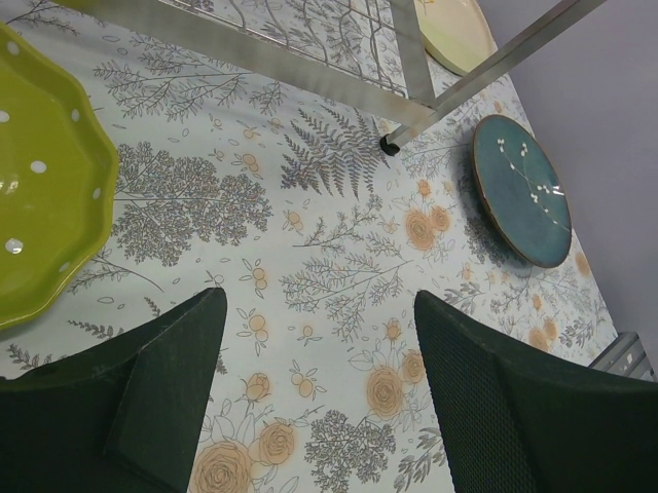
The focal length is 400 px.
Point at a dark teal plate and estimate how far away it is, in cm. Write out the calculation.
Location: (519, 187)
Edge pixels: (484, 118), (558, 265)
Apparent size = sqrt((558 - 484)**2 + (265 - 118)**2) = 165 px
Physical size ~ 21.4 cm
Depth = focal length * physical size / apparent size = 400 * 21.4 / 165 = 51.9 cm
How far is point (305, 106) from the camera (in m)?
0.383
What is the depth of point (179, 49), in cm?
32.1
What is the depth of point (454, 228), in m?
0.460
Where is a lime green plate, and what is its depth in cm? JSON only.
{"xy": [58, 156], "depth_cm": 23.8}
